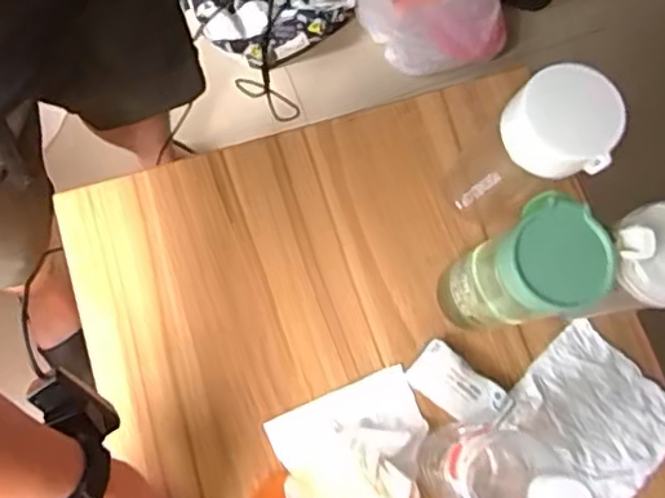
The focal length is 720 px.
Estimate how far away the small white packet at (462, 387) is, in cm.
62.0
